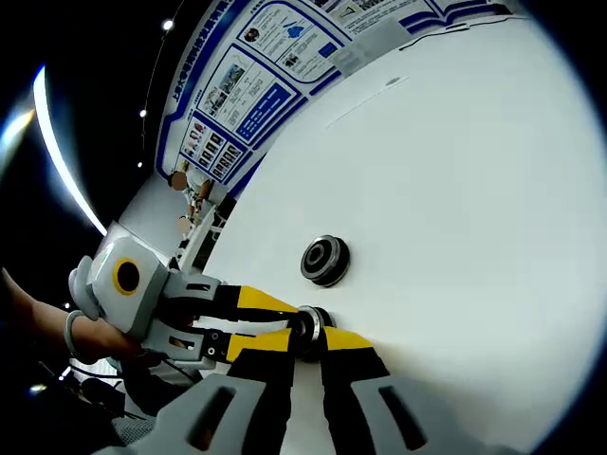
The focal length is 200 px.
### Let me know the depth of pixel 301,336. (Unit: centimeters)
12 centimeters

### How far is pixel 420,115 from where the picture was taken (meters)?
0.19 meters

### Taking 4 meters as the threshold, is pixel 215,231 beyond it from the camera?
no

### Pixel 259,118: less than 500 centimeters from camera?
yes

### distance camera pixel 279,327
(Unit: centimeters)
18 centimeters

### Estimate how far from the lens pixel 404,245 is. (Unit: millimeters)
132 millimeters

